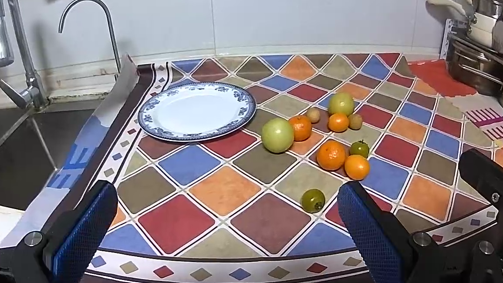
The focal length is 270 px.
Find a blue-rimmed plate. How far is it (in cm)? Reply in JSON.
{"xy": [204, 110], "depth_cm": 50.6}
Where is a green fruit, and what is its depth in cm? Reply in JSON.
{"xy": [277, 132], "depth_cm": 37.0}
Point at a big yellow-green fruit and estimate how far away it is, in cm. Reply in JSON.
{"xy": [340, 102], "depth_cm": 43.4}
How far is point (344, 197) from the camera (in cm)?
10.1
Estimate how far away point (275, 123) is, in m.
0.38
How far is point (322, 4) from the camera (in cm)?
60.9
